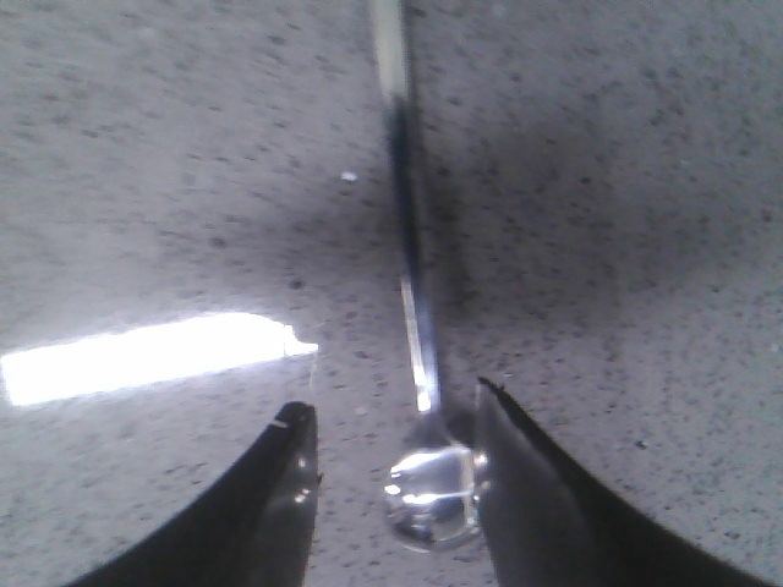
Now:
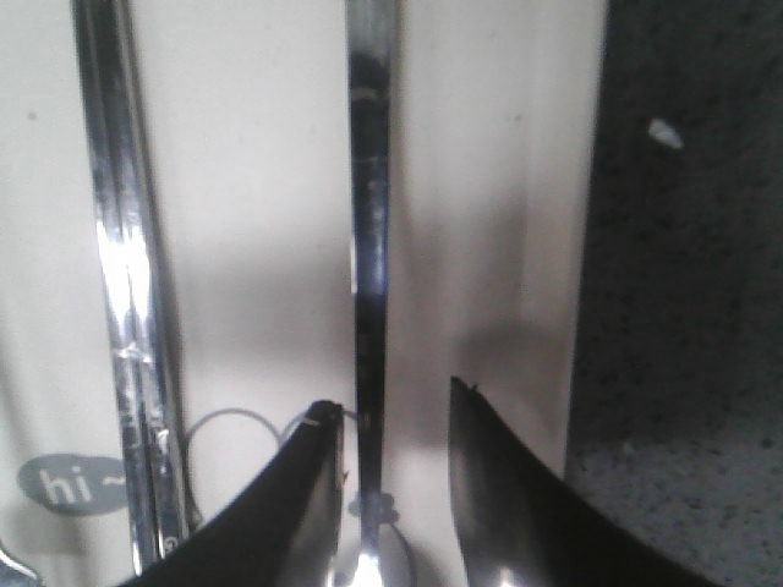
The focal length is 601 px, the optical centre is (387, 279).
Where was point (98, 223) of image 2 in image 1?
out of view
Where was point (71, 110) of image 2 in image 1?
out of view
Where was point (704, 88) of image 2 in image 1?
out of view
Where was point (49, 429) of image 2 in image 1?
out of view
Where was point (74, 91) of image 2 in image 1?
out of view
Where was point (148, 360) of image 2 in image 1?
out of view
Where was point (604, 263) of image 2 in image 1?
out of view
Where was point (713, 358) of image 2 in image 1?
out of view
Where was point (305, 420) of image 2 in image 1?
on the gripper
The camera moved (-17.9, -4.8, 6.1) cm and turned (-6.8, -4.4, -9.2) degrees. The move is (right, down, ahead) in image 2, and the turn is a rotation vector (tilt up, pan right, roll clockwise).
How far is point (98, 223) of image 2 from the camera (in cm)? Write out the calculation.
Same point in image 1: out of view, so can't triangulate
Depth by eye ≈ 12.4 cm
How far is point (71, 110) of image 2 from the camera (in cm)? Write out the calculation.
Same point in image 1: out of view, so can't triangulate
Depth by eye ≈ 11.9 cm
